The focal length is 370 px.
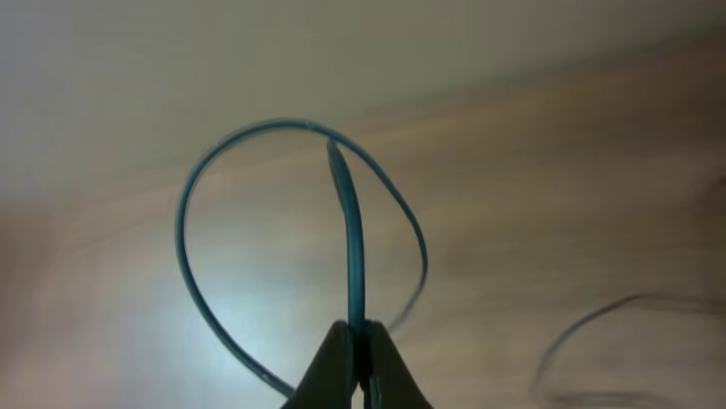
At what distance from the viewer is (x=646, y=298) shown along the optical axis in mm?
357

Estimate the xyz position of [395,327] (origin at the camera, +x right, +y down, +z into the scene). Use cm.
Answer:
(4.0, 14.0, 41.4)

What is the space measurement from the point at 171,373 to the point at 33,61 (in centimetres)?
39.7

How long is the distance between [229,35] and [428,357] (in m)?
0.41

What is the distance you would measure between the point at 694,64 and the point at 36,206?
3.381ft

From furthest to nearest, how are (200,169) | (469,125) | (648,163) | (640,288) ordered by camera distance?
1. (200,169)
2. (469,125)
3. (648,163)
4. (640,288)

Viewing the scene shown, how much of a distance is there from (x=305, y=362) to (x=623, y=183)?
415mm

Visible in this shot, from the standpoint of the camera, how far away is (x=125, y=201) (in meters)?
0.64

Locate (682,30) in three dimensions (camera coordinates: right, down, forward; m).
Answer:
(0.399, -0.214, 0.451)

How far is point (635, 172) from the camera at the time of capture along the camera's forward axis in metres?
0.41

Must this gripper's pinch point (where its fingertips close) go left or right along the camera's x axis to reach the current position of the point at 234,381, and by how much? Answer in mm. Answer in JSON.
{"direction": "left", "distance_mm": 151}

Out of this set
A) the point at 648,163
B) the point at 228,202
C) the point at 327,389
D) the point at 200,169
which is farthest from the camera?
the point at 200,169

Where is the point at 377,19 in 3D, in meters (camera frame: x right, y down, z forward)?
(0.019, -0.199, 0.398)

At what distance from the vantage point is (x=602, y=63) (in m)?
0.48

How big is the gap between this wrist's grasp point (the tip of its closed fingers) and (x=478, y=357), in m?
0.33

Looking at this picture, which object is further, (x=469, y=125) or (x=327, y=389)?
(x=469, y=125)

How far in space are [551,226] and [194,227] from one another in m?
0.49

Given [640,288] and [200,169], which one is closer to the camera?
[640,288]

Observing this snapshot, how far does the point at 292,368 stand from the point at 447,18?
435 mm

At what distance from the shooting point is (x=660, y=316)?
1.139 ft

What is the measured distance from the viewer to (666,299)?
35.2 centimetres

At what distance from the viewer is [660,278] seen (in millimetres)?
360

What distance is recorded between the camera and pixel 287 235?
0.51 metres

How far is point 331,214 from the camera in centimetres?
50.3

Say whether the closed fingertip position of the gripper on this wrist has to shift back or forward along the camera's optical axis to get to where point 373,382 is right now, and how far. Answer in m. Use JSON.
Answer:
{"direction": "back", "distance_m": 0.031}

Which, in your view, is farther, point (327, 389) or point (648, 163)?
point (648, 163)

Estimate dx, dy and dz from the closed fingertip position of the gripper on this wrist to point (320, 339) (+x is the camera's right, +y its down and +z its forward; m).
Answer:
(-0.046, 0.125, 0.338)
